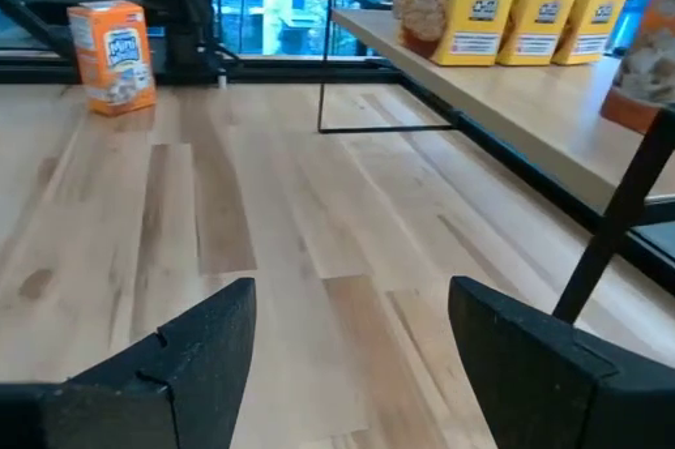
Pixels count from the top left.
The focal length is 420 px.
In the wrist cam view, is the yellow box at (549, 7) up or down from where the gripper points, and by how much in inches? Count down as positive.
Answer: -3.6
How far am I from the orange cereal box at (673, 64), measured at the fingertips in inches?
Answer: 7.7
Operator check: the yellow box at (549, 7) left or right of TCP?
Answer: right
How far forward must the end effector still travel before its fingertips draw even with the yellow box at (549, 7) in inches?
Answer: 8.8
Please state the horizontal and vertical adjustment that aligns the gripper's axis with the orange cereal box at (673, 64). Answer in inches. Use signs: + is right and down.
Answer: (6.0, -2.2)
